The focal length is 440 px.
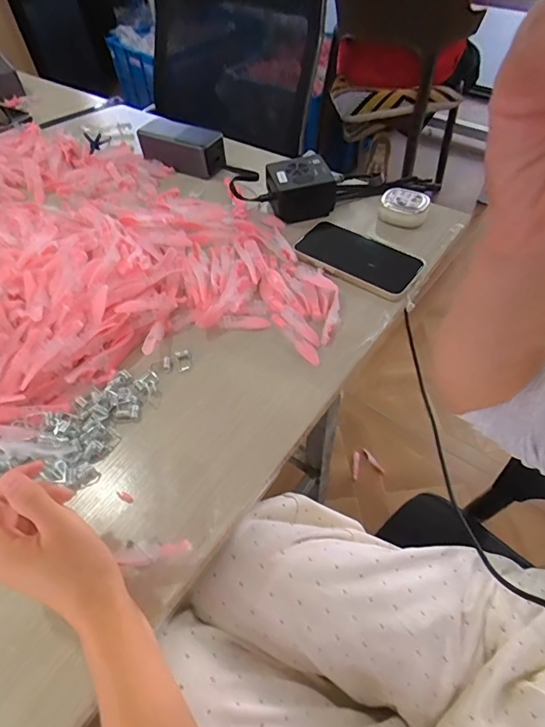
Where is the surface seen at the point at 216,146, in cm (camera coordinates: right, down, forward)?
(-8.0, -30.9, 62.9)

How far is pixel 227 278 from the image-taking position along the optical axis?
48.3 cm

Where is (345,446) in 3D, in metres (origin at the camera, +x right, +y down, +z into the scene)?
(0.194, 0.221, 1.174)

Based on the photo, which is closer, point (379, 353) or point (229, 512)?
point (229, 512)

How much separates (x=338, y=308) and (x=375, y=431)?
2.599 feet

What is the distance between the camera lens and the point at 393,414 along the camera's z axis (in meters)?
1.217

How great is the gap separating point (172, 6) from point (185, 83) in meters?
0.285

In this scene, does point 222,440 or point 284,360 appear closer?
point 222,440

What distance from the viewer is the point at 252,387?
42.2 cm

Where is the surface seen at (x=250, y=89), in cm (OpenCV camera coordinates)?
(-8.1, -103.1, 165.9)

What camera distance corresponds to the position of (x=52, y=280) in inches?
18.45

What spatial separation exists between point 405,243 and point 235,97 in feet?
4.994

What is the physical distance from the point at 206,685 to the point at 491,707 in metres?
0.234

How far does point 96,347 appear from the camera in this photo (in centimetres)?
43.5

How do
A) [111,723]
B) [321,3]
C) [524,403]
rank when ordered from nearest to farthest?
[111,723] → [524,403] → [321,3]

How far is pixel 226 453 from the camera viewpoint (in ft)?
1.242

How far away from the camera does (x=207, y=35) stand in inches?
68.94

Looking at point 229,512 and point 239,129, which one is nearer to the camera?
point 229,512

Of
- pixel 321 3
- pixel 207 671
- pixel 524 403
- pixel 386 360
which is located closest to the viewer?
pixel 524 403

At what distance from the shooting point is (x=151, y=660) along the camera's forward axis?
0.271 metres

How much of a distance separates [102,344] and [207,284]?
0.125 metres

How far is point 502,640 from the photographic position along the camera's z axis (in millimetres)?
398

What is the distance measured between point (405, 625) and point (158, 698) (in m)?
0.228
